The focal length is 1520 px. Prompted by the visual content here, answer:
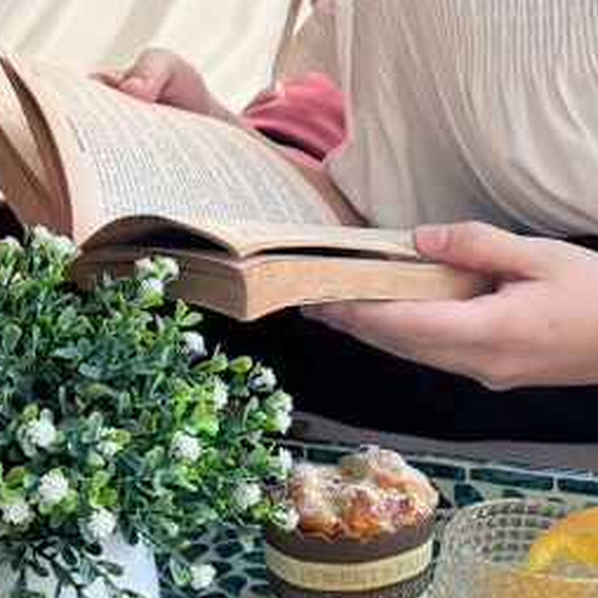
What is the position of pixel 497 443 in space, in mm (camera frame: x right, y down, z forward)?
(156, 113, 1189)

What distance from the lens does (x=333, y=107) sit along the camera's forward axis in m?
1.48

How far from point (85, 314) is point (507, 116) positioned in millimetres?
406

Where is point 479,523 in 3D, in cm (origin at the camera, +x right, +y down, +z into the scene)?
(9, 11, 77)

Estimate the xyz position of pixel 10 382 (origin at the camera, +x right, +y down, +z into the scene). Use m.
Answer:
(-0.13, 0.04, 0.67)

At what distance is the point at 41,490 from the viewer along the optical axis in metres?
0.64

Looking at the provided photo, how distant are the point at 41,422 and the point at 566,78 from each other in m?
0.50

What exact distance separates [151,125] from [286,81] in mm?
383

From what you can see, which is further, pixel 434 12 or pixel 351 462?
pixel 434 12

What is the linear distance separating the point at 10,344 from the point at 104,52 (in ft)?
6.51

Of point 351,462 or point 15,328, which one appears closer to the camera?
point 15,328

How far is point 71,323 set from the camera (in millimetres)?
691

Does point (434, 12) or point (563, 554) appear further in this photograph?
point (434, 12)

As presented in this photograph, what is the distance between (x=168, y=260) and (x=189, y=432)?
3.3 inches

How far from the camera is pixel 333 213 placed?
104 centimetres

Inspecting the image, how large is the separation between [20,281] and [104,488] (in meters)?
0.16

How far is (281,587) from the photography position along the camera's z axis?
0.78 m

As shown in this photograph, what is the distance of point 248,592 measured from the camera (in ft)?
2.79

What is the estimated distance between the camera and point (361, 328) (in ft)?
2.82

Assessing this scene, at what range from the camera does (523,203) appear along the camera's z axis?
3.50 feet

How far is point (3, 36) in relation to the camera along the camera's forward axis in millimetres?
2508

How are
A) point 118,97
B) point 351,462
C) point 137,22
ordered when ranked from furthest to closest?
point 137,22
point 118,97
point 351,462

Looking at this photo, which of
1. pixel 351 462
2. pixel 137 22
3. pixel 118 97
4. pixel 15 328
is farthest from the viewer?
pixel 137 22
